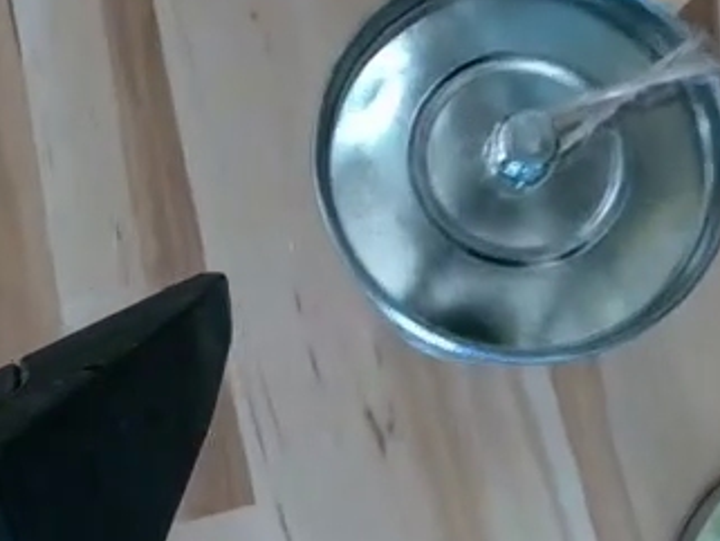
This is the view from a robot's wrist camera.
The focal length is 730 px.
Question: What is the depth value of the tin at 519,277?
[a] 4.4 centimeters
[b] 7.7 centimeters
[c] 13.5 centimeters
Answer: c

Question: State the lateral offset of the tin at 519,277 with respect to the gripper tips. (Unit: cm)
Answer: 0.6 centimeters to the right

